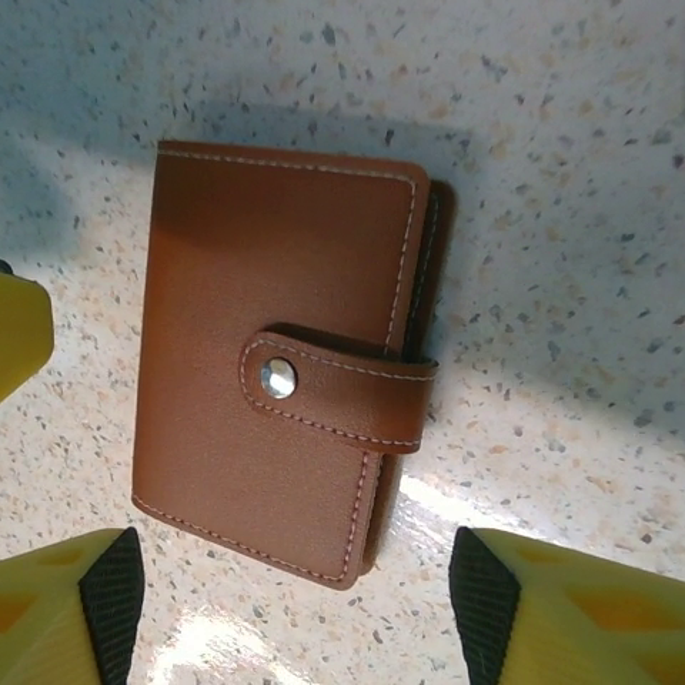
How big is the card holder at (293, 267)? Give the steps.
True size ≈ 10.4 cm
Edges: (270, 564), (306, 153)
Size in the image = √((306 − 270)² + (564 − 153)²) = 413 px
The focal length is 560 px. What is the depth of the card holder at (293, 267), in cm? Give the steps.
Depth = focal length × true size / size in the image = 560 × 10.4 / 413 = 14.1 cm
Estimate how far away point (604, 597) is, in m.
0.069
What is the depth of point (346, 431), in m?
0.130
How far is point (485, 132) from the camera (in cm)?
12.4
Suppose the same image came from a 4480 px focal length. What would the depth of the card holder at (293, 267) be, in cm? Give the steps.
Depth = focal length × true size / size in the image = 4480 × 10.4 / 413 = 112.8 cm
